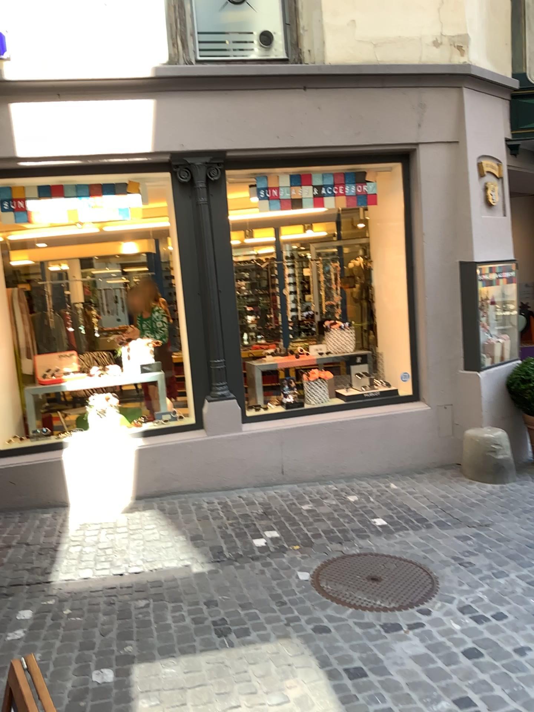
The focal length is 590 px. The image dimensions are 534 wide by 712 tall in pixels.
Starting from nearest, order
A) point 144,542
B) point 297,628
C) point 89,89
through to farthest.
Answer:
point 297,628 → point 144,542 → point 89,89

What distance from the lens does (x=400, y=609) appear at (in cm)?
309

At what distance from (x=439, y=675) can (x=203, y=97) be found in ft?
13.7

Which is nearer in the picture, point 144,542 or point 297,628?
point 297,628

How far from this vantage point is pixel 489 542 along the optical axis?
153 inches

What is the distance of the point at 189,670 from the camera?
261cm

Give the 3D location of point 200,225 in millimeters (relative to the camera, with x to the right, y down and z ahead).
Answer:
(-552, -1046, 4832)

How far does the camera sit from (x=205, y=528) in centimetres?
427

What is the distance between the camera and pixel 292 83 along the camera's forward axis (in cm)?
479

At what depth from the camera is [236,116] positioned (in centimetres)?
473

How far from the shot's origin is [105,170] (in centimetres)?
465

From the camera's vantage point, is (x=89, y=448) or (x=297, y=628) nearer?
(x=297, y=628)

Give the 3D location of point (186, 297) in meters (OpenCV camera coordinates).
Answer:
(-0.68, -0.47, 4.94)

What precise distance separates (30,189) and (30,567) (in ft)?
9.07

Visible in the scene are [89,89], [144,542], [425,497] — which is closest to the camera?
[144,542]

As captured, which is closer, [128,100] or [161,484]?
[128,100]

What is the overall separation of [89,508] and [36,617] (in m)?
1.59

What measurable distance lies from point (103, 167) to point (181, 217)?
2.29 ft

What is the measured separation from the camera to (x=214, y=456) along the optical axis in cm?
498

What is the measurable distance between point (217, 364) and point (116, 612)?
2.28m

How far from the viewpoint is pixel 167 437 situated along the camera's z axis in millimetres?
4918

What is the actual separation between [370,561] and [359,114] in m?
3.55

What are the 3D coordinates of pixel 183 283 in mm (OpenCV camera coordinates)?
(-702, -583, 4934)
